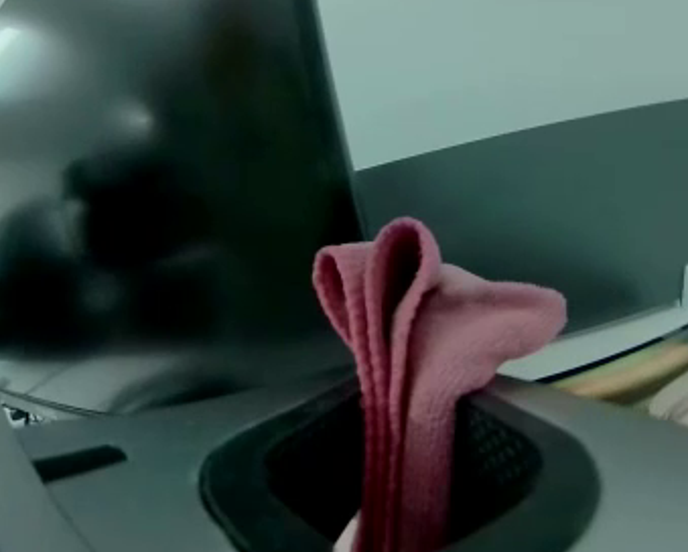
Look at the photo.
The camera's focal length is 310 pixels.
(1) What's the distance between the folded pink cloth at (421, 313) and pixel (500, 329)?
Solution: 25 mm
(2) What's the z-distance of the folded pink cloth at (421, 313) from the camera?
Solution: 94 mm
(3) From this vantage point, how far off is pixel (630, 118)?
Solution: 243 mm
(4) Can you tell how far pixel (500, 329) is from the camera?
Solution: 85 mm
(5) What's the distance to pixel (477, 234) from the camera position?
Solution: 336 mm
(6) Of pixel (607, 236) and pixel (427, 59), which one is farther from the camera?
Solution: pixel (427, 59)
